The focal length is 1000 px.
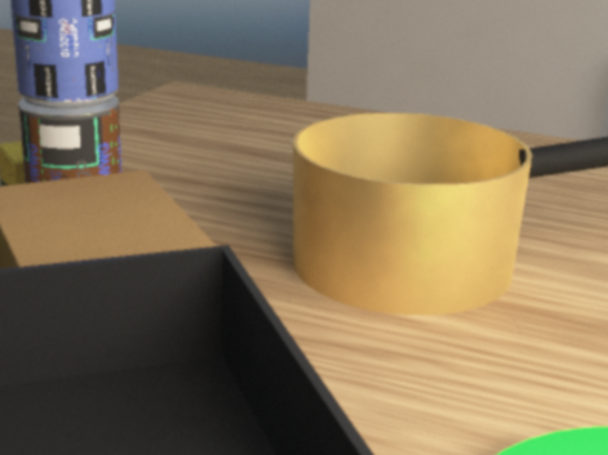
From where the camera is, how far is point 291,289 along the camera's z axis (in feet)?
2.335

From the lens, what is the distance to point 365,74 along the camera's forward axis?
2.321 meters

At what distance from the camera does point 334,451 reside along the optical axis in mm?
431

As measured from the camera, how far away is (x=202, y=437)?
21.00 inches

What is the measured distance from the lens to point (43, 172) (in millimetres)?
743

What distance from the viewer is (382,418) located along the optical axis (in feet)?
1.842

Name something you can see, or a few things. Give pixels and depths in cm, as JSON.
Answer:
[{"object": "pot", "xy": [442, 225], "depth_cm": 65.5}, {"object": "can", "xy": [63, 25], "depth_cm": 70.5}]

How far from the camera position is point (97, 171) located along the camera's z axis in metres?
0.750

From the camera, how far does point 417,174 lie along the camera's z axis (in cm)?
81.3
